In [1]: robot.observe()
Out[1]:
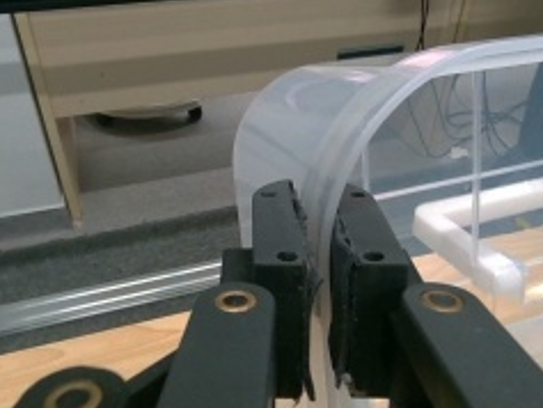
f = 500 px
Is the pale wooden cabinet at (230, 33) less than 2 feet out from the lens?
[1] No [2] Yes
[1]
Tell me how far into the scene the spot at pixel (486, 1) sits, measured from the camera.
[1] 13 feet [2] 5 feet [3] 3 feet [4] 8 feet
[2]
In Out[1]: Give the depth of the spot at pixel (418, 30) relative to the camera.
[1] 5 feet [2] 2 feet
[1]
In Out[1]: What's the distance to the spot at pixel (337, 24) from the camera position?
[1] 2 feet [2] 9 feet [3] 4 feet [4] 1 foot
[3]
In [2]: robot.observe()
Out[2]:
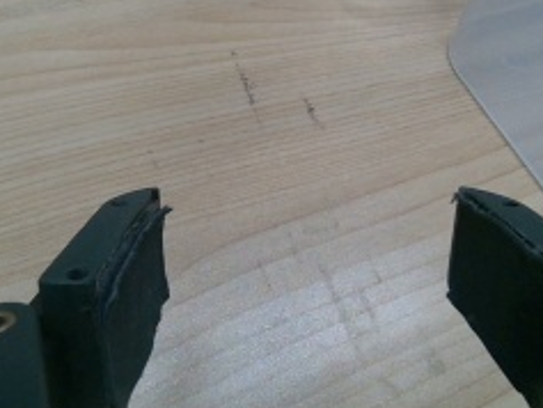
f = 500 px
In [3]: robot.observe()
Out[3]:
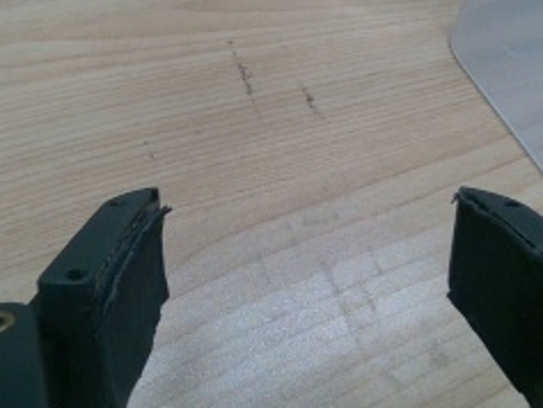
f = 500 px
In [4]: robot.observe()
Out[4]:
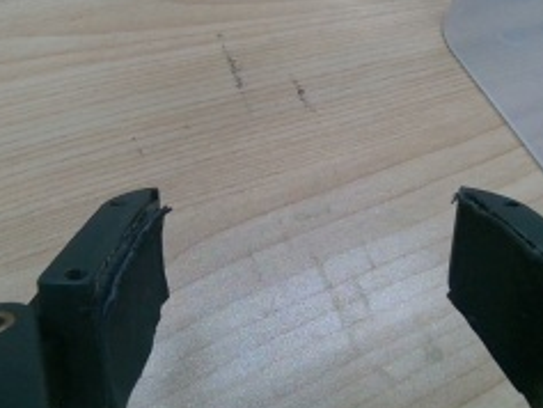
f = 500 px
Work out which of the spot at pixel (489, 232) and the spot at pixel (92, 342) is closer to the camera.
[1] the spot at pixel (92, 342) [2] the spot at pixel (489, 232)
[1]
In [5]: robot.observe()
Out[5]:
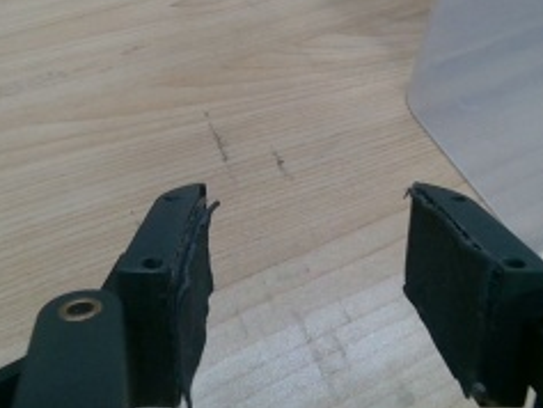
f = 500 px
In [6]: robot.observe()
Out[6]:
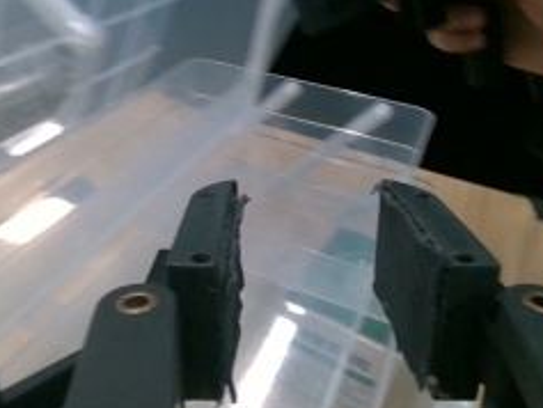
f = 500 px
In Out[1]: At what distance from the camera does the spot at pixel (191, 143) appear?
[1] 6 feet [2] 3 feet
[1]
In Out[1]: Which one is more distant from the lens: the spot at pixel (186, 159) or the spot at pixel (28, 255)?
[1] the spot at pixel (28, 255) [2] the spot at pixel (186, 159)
[2]
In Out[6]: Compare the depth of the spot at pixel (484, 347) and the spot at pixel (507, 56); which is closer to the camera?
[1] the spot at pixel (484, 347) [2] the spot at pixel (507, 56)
[1]
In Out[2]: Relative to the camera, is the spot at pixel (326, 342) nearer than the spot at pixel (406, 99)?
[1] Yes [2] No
[1]
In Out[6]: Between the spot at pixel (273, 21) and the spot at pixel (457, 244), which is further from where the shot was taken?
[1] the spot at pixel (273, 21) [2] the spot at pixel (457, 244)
[1]
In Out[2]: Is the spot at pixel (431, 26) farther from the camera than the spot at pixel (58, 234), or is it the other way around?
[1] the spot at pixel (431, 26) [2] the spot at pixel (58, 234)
[1]
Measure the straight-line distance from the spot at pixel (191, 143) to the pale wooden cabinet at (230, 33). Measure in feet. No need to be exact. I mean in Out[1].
2 feet.
